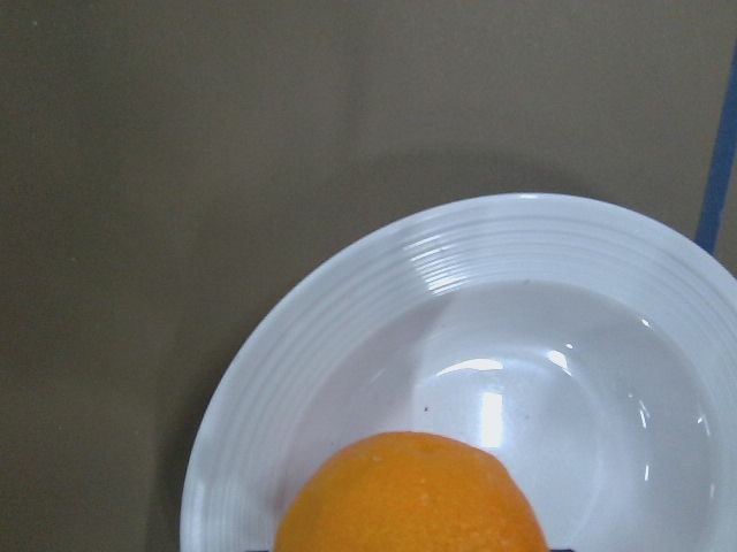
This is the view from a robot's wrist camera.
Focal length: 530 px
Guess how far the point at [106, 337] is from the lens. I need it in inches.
The depth is 7.4 in.
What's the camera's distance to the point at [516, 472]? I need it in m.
Looks like 0.211 m.
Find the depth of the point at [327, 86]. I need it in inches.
It's 7.5 in away.
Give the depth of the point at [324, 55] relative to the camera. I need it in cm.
Around 18.9 cm.
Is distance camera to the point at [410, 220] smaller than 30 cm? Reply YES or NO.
YES
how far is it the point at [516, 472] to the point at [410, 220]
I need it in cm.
About 11.4 cm.
